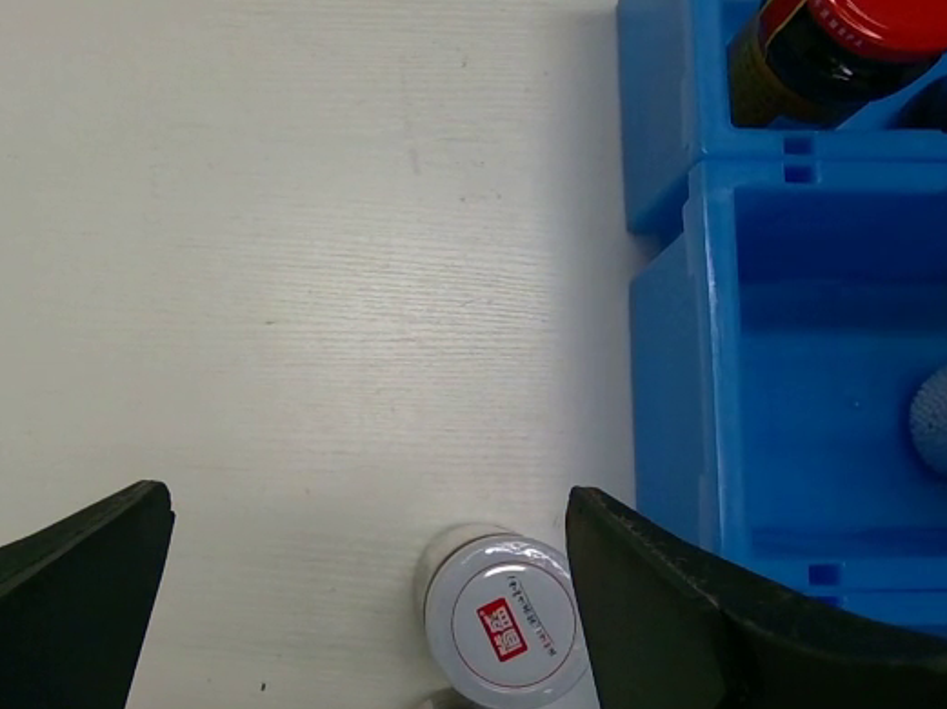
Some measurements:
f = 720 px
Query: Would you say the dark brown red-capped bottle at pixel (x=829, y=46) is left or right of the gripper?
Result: right
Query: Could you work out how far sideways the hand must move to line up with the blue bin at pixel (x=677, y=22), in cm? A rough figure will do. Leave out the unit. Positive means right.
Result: 12
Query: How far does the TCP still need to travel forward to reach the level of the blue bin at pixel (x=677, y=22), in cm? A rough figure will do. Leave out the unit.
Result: 22
